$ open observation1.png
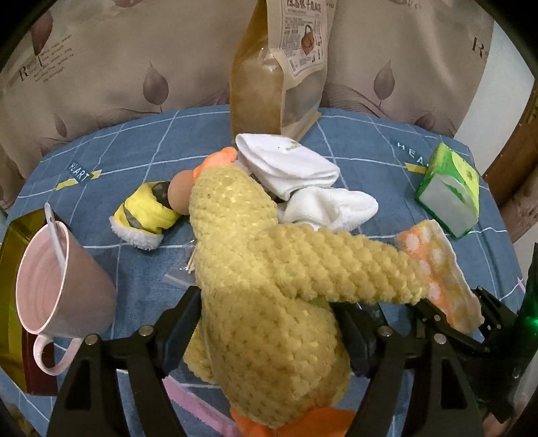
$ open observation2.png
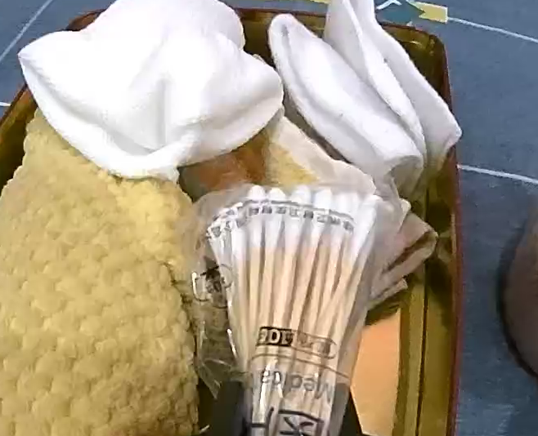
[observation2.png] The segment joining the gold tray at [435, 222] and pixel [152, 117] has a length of 3.9 inches.
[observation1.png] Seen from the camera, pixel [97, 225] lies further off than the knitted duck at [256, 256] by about 3.8 inches.
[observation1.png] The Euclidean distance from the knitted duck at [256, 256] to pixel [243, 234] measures 0.7 inches.
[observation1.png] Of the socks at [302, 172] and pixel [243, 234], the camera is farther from the socks at [302, 172].
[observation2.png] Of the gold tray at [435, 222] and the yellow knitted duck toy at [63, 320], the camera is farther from the gold tray.
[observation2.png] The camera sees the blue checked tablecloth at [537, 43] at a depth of 11.1 inches.
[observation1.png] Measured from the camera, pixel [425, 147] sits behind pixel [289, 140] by 4.6 inches.
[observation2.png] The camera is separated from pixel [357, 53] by 6.8 inches.
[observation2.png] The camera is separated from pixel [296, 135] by 6.9 inches.
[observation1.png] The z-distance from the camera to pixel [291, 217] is 5.7 inches.
